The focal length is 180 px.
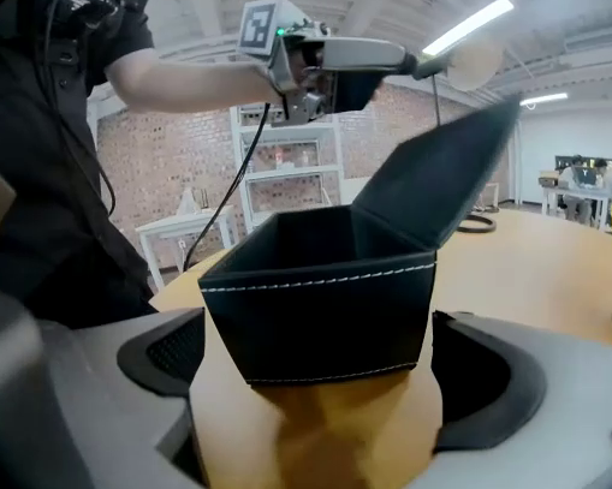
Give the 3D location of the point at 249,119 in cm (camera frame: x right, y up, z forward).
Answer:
(-68.3, 145.0, 180.4)

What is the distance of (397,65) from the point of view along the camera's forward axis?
5.03 inches

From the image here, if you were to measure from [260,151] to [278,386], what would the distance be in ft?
7.23

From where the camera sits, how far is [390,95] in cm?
200.5

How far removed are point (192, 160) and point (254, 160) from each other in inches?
29.59

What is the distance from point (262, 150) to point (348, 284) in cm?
219.7

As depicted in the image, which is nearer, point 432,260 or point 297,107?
point 432,260

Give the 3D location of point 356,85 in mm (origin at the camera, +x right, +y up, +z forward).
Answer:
(62, 198, 174)

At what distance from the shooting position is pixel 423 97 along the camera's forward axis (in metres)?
2.09

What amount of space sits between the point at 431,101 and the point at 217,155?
3.46 meters

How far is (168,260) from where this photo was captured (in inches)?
83.05

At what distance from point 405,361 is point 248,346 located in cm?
10.0

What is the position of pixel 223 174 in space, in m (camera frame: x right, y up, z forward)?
(-0.985, 0.803, 1.946)

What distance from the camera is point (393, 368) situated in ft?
0.34

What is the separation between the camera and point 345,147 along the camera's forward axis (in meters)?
2.13

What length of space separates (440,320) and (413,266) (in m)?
0.04

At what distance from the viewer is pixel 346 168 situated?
2.21 meters

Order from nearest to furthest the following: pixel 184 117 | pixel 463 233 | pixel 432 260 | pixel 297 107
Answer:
pixel 432 260 → pixel 297 107 → pixel 463 233 → pixel 184 117

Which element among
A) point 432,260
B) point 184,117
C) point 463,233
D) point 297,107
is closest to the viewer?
point 432,260

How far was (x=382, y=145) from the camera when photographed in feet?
7.21

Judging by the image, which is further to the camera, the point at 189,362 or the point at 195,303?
the point at 195,303

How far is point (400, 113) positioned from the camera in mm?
2107
